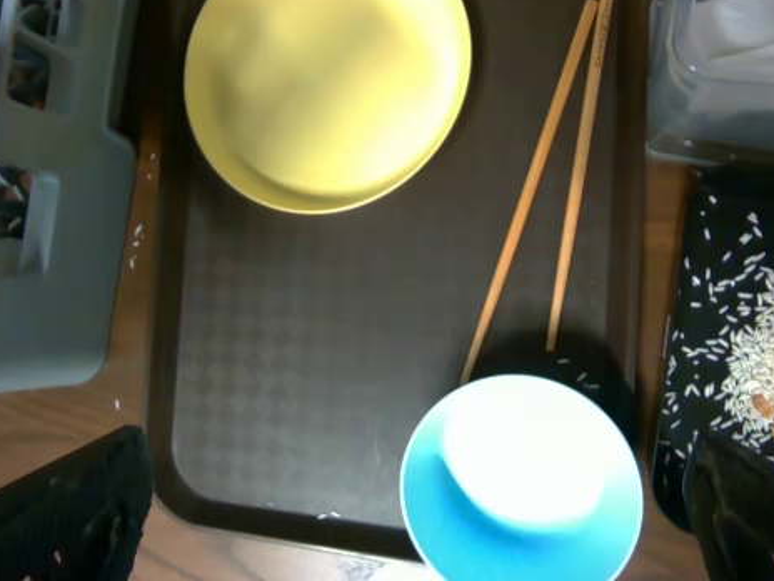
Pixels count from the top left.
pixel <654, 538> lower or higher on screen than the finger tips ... Lower.
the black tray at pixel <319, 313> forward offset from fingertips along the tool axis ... 232 mm.
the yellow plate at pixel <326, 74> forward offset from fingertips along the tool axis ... 299 mm.
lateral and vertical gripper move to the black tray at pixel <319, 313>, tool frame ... 60 mm to the left, 92 mm down.
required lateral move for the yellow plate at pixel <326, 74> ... Left.
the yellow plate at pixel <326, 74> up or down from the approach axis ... Up.
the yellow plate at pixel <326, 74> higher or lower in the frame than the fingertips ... Higher.
